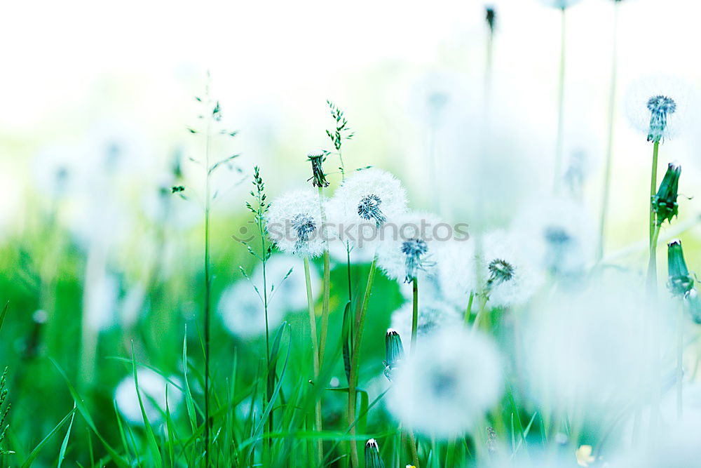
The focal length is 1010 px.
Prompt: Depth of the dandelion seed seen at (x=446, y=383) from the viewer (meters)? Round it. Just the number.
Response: 0.36

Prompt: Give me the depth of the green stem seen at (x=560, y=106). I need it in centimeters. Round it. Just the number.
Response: 47

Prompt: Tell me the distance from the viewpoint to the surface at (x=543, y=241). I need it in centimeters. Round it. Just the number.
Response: 47

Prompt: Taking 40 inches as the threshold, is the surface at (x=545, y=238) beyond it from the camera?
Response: no

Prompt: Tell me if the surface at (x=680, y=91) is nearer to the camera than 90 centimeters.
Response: yes

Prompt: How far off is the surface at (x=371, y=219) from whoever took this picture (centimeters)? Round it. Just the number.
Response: 38

